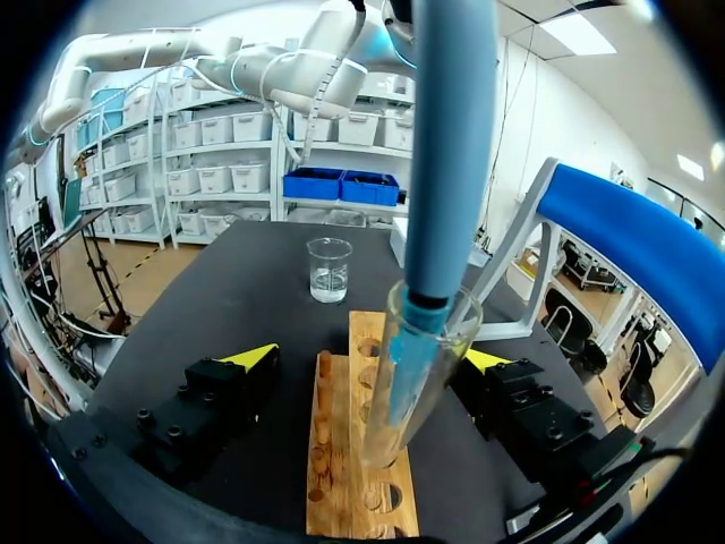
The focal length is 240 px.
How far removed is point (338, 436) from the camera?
17.0 centimetres

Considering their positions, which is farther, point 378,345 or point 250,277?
point 250,277

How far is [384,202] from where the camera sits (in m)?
1.68

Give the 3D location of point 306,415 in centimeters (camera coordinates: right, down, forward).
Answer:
(-6.1, 15.1, 20.0)

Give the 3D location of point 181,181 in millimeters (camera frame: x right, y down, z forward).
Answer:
(-1604, -719, 1512)

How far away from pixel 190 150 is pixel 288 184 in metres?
0.98

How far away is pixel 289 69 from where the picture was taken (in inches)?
8.38

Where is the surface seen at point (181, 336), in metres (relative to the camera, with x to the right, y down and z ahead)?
(-0.255, 0.098, 0.245)

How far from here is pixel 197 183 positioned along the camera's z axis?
5.410ft

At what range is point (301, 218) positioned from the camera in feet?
6.55

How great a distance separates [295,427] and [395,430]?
0.557 feet

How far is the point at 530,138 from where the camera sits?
1949 mm

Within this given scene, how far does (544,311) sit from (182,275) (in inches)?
95.90

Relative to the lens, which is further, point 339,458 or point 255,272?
point 255,272

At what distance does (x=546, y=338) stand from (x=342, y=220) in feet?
6.27

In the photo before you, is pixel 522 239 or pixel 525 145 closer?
pixel 522 239

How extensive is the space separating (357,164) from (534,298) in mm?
2079

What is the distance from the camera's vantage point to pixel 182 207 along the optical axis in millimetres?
1911

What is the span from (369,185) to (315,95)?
1459 millimetres

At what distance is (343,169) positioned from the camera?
2.09 meters

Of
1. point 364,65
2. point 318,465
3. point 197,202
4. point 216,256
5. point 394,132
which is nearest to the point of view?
point 318,465

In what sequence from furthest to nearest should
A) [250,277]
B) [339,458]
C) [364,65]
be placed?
1. [250,277]
2. [364,65]
3. [339,458]

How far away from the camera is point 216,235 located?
1797 mm
